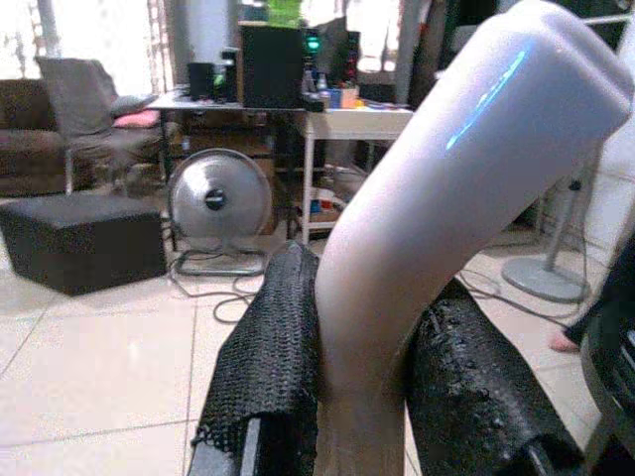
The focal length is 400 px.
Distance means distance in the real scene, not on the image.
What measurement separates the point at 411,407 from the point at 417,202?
3.6 cm

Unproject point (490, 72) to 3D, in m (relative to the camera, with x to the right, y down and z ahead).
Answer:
(0.027, -0.025, 0.061)

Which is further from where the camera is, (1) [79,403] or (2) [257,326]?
(1) [79,403]

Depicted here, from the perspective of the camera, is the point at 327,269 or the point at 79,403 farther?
the point at 79,403

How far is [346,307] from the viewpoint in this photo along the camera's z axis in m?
0.069

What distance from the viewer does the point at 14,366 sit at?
1.105m

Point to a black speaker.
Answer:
(270,64)

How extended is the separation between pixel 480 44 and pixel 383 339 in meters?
0.051

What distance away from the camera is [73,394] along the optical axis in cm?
103.0

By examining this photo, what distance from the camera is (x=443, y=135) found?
62mm

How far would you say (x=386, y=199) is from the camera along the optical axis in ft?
0.213

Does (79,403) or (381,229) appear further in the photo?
(79,403)

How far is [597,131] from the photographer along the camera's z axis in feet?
0.206

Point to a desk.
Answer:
(352, 121)

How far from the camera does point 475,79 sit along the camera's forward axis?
0.204 feet

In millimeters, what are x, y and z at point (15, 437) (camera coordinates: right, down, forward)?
(-694, 465, 921)

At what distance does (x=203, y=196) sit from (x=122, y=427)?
845mm

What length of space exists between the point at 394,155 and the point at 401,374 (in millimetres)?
41

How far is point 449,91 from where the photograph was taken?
0.064 m
